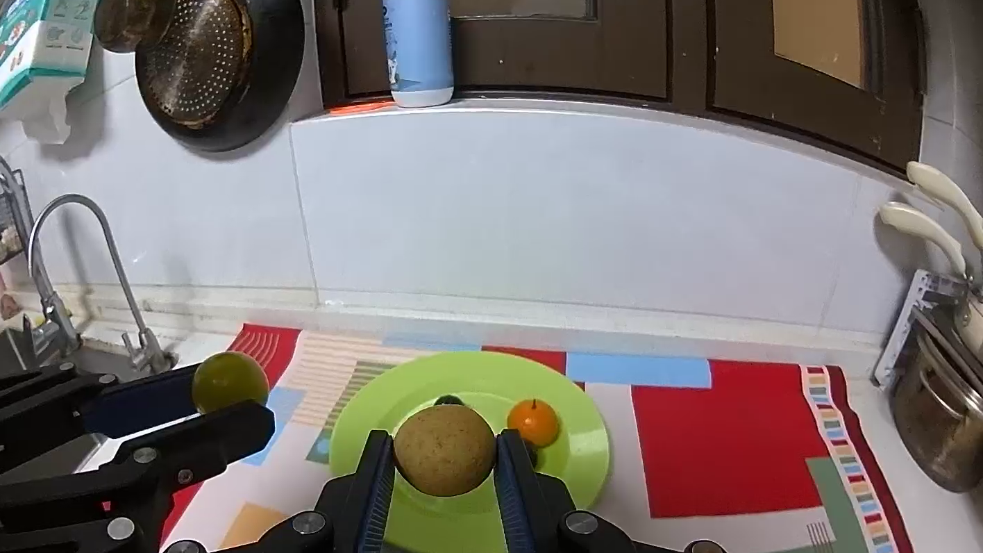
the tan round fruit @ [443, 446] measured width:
1 in
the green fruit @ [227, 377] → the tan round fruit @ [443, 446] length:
3 in
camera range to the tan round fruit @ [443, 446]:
4 in
